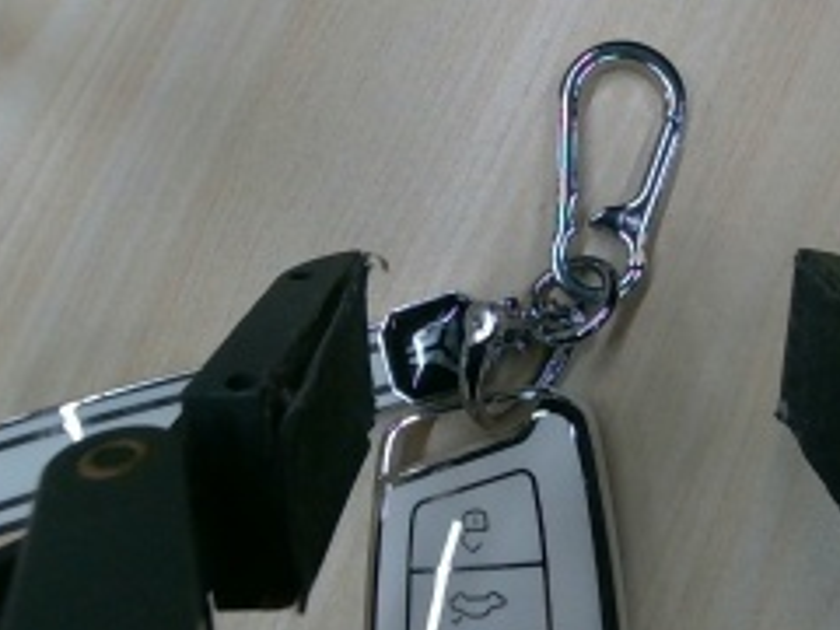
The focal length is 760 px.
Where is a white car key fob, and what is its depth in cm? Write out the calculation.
Position in the image: (491, 544)
Edge pixels: (376, 530), (610, 530)
Size in the image = 610 - 376 = 234 px
True size ≈ 3.6 cm
Depth = focal length * true size / size in the image = 760 * 3.6 / 234 = 11.7 cm
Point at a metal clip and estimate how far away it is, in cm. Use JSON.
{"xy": [621, 222], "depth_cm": 12.8}
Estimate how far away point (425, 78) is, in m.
0.14
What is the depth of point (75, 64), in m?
0.15
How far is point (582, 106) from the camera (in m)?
0.14
